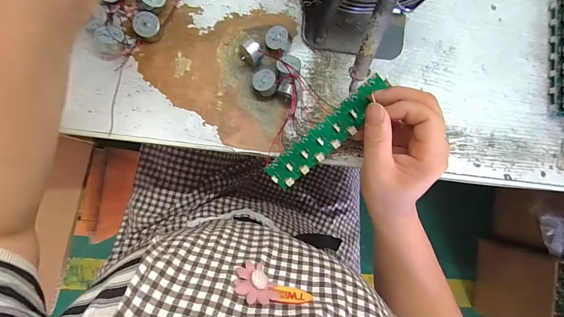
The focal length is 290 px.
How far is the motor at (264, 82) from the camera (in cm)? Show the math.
Edges: (264, 68), (264, 96)
Actual size ~ 2.8 cm
Apparent size = 96 - 68 = 28 px
Distance = focal length * actual size / apparent size = 290 * 2.8 / 28 = 29.0 cm
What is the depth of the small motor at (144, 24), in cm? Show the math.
Edges: (132, 24), (160, 24)
Actual size ~ 2.7 cm
Apparent size = 160 - 132 = 28 px
Distance = focal length * actual size / apparent size = 290 * 2.7 / 28 = 28.0 cm
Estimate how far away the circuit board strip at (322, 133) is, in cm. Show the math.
Edges: (273, 181), (389, 83)
Actual size ~ 14.3 cm
Apparent size = sqrt((389 - 273)**2 + (181 - 83)**2) = 152 px
Distance = focal length * actual size / apparent size = 290 * 14.3 / 152 = 27.3 cm
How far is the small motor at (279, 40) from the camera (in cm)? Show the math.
Edges: (264, 38), (290, 38)
Actual size ~ 2.6 cm
Apparent size = 290 - 264 = 26 px
Distance = focal length * actual size / apparent size = 290 * 2.6 / 26 = 29.0 cm
